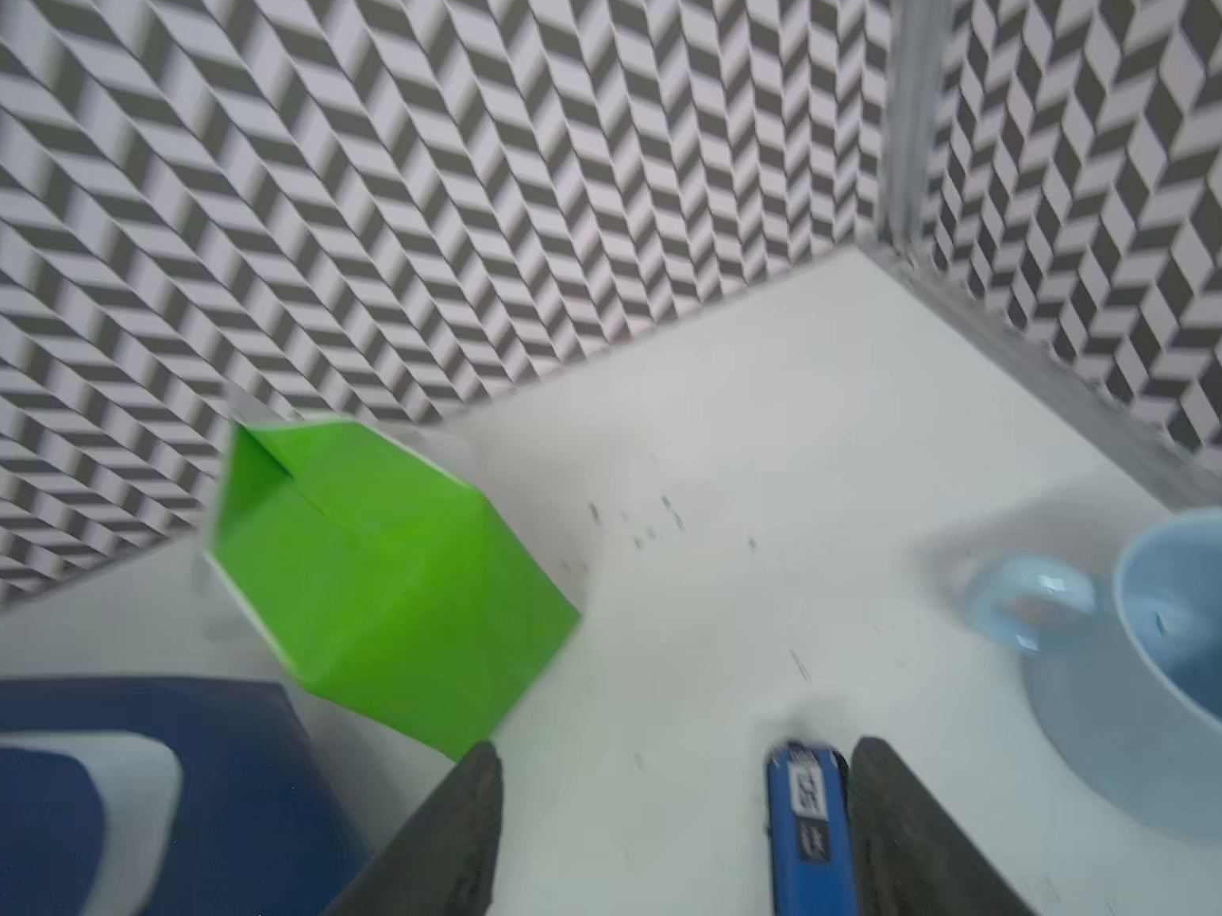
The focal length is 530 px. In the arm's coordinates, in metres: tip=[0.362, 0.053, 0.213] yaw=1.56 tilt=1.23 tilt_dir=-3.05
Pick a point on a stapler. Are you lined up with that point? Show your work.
Stapler: pixel (807, 822)
Where the gripper would land, going straight down: (759, 895)
Error right in the image ~ 0.026 m
Error up in the image ~ 0.022 m
Image right, in the arm's axes = (cos(yaw), sin(yaw)) = (cos(1.56), sin(1.56)) = (0.011, 1.000)
Image up, in the arm's axes = (-sin(yaw), cos(yaw)) = (-1.000, 0.011)
Move = error right * image right + error up * image up = 0.026 * (0.011, 1.000) + 0.022 * (-1.000, 0.011) = (-0.022, 0.026) m
Target = tip + move = (0.362, 0.053) + (-0.022, 0.026) = (0.340, 0.079) m
Length of the move = sqrt((-0.022)**2 + 0.026**2) = 0.034 m
Lined up (within 0.02 m)? 0.034 >= 0.02, so no
